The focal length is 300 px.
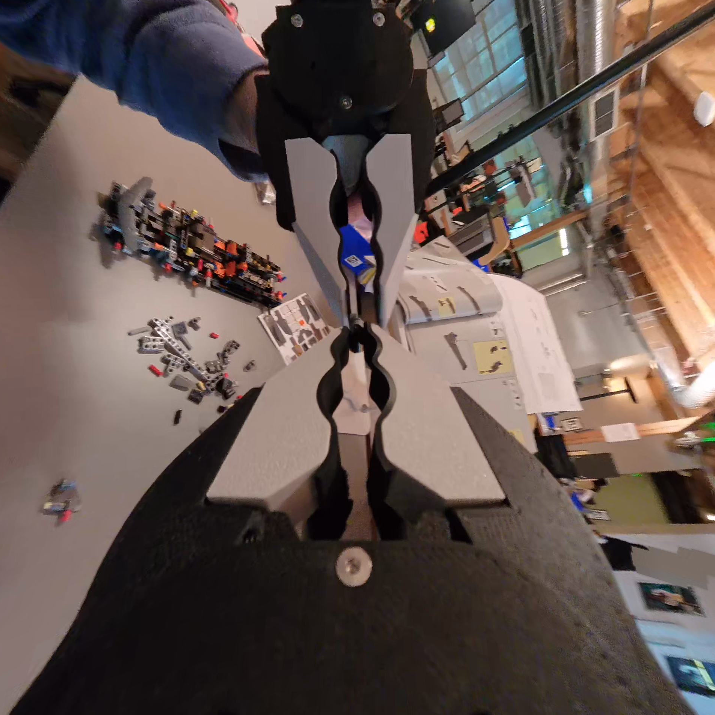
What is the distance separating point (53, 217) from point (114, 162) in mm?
122

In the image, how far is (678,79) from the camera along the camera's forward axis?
10.785 feet

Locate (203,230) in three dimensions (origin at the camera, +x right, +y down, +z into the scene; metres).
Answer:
(-0.210, -0.174, 0.412)

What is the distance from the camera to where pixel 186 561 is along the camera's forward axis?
0.174 feet

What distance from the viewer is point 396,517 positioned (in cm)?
59.6

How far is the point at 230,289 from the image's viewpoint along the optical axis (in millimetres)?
462

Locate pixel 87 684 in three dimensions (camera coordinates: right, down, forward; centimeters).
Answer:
(-3.4, 4.1, 3.8)

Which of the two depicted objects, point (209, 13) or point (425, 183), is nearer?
point (425, 183)

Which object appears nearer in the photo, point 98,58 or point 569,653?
point 569,653

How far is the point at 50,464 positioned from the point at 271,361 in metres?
0.281

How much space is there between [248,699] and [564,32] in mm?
7904

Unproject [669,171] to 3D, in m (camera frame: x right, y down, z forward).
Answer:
(4.150, -2.475, 4.019)

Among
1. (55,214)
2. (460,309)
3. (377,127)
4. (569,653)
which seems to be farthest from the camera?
(460,309)

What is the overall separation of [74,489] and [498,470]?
0.354m

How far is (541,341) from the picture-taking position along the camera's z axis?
24.98 inches

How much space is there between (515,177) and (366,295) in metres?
2.073

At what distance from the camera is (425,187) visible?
161mm

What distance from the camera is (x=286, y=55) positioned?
148mm

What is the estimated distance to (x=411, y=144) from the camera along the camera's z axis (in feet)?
0.521

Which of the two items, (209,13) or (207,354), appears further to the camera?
(207,354)

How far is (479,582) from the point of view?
0.157 feet

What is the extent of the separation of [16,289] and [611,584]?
0.430m

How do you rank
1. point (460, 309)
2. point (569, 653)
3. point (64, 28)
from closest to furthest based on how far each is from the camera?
point (569, 653) < point (64, 28) < point (460, 309)
